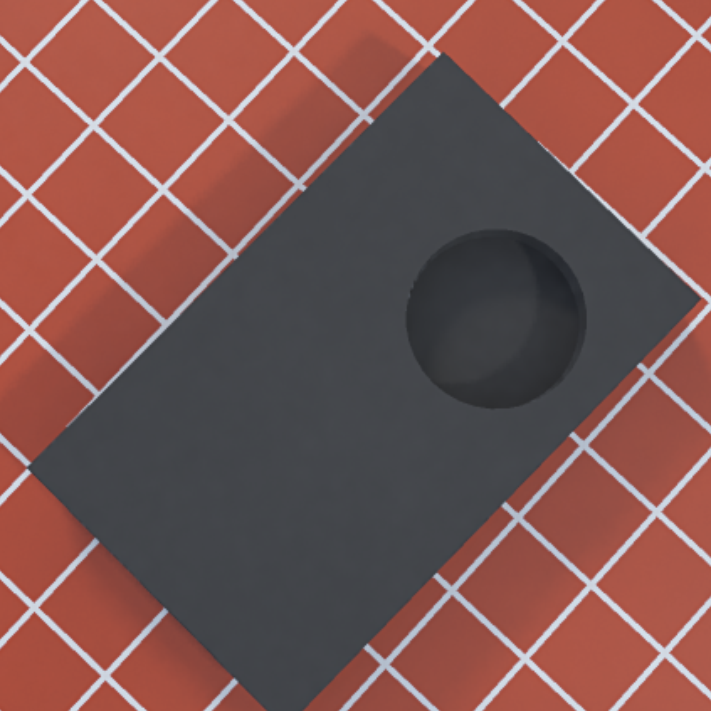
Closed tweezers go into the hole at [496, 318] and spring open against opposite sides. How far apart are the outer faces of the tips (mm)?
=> About 39 mm
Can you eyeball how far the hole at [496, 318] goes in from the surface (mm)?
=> About 10 mm
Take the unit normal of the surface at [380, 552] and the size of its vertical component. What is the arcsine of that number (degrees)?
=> About 90°
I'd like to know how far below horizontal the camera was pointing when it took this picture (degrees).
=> About 86°
